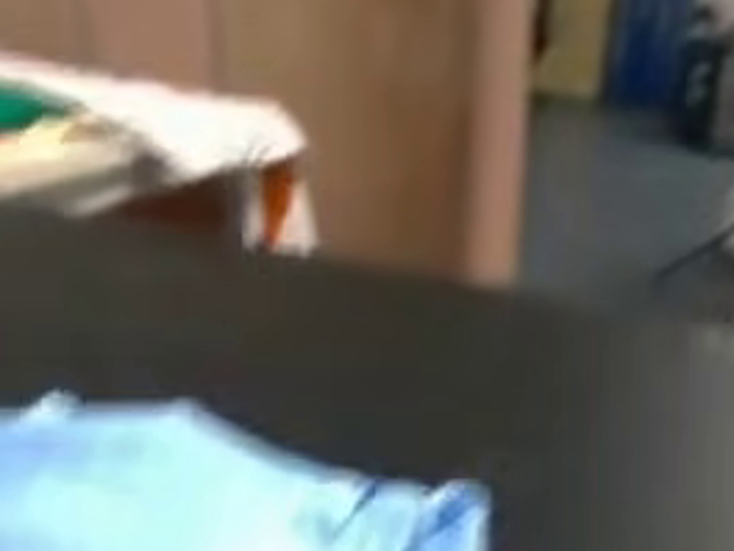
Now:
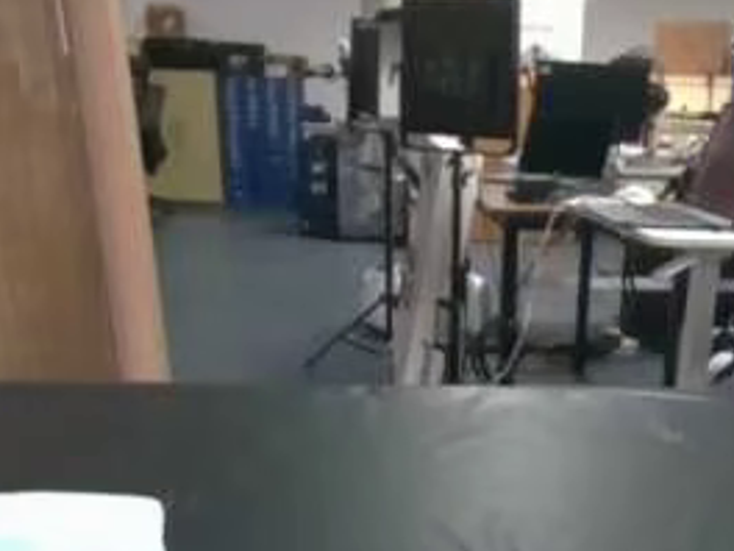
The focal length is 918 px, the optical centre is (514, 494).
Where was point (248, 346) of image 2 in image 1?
[596, 251]
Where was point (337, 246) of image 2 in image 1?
[707, 157]
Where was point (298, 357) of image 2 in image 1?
[644, 271]
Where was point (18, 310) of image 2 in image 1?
[383, 181]
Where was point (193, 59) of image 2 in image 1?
out of view
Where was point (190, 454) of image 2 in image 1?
[534, 398]
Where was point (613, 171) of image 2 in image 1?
out of view
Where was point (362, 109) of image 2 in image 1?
out of view
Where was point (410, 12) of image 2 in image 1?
out of view
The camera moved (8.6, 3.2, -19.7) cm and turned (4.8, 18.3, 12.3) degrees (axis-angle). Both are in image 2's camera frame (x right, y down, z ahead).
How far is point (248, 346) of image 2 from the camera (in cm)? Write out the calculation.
Same point in image 1: (596, 251)
Lens distortion: small
Without the rotation = (596, 251) rotated by (-4.8, -18.3, -12.3) degrees = (255, 345)
Shift in x = 255 − 248 = 7 px, too small to triangulate
Depth ≈ 375.7 cm
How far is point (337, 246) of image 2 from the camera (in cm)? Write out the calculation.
Same point in image 1: (707, 157)
Lens distortion: small
Without the rotation = (707, 157) rotated by (-4.8, -18.3, -12.3) degrees = (346, 242)
Shift in x = 346 − 337 = 9 px, too small to triangulate
Depth ≈ 578.0 cm
